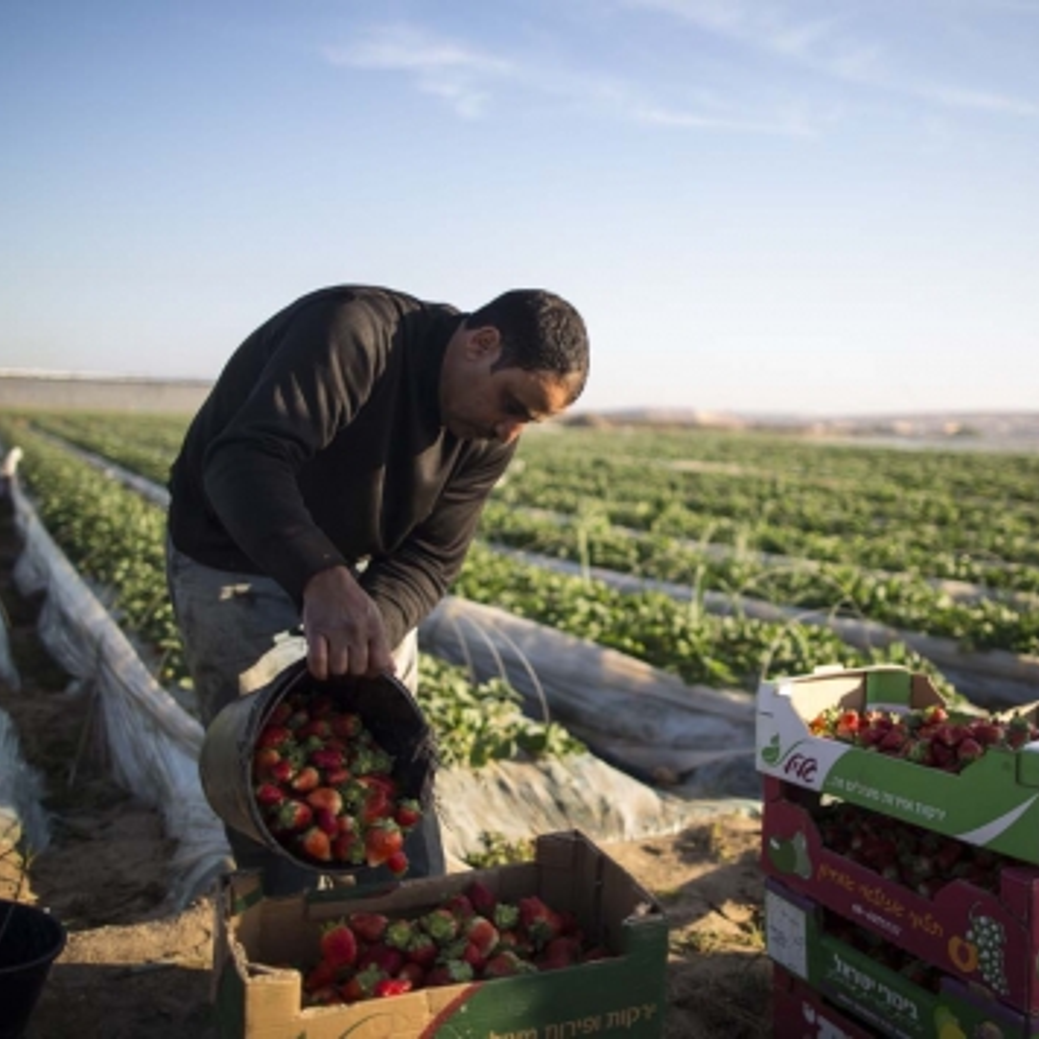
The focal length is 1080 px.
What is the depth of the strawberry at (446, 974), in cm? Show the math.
Endpoints: (426, 976), (474, 970)
Real span ≈ 10.5 cm
Apparent span = sqrt((474 - 426)^2 + (976 - 970)^2) = 48 px
Distance = focal length * real span / apparent span = 1080 * 10.5 / 48 = 236.2 cm
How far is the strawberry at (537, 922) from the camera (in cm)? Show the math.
Endpoints: (518, 901), (555, 937)
Real span ≈ 12.6 cm
Apparent span = sqrt((555 - 518)^2 + (937 - 901)^2) = 52 px
Distance = focal length * real span / apparent span = 1080 * 12.6 / 52 = 261.7 cm
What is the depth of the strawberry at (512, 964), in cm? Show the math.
Endpoints: (483, 973), (534, 963)
Real span ≈ 11.4 cm
Apparent span = sqrt((534 - 483)^2 + (973 - 963)^2) = 52 px
Distance = focal length * real span / apparent span = 1080 * 11.4 / 52 = 236.8 cm
